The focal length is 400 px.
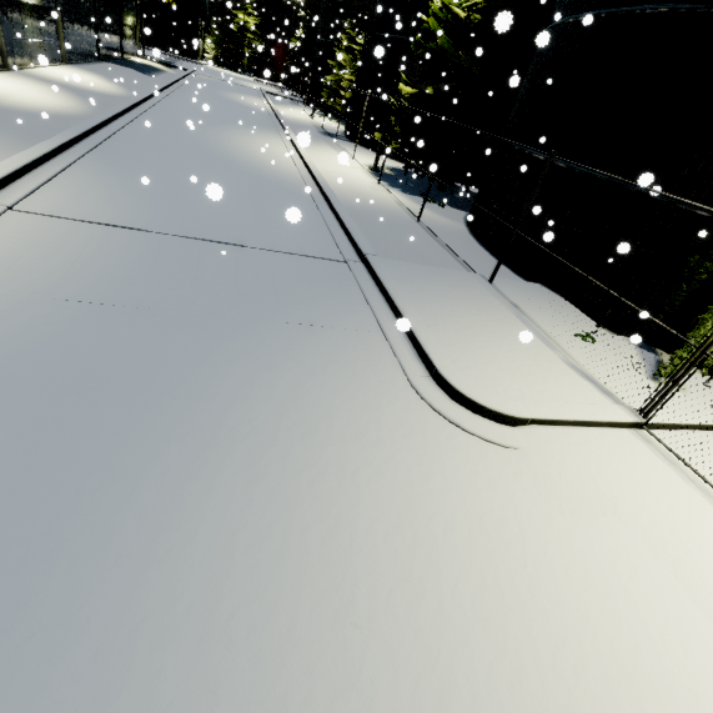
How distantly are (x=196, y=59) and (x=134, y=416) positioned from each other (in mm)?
77791

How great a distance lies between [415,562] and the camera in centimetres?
364

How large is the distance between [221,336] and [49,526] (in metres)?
3.18

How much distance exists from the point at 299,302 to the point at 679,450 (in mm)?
6557

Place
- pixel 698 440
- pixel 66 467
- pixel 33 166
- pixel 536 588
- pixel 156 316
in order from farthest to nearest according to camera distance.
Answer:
pixel 33 166 → pixel 698 440 → pixel 156 316 → pixel 536 588 → pixel 66 467

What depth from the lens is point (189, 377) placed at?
4.86m

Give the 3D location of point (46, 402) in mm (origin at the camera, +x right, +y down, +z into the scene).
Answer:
(-3177, 478, 3985)

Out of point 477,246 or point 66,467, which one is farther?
point 477,246

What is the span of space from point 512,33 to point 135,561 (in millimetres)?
22613

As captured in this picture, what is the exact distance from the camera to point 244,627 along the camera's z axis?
2.86 meters

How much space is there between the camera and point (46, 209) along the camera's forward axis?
7661mm

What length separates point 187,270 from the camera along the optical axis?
23.3ft

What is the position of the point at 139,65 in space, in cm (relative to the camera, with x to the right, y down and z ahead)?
(-1891, -2520, 3484)

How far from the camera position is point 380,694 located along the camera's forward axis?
2749mm

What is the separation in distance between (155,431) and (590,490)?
203 inches

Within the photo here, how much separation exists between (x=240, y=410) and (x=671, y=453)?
6.33 meters

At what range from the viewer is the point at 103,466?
3.58m

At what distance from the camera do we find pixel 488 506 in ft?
14.6

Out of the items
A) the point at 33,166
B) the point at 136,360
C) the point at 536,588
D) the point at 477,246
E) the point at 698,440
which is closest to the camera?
the point at 536,588

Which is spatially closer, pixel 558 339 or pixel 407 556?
pixel 407 556

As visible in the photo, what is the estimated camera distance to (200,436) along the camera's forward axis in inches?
165

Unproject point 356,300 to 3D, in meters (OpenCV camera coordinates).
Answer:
(-0.01, -1.10, 7.92)

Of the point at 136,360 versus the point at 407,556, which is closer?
the point at 407,556
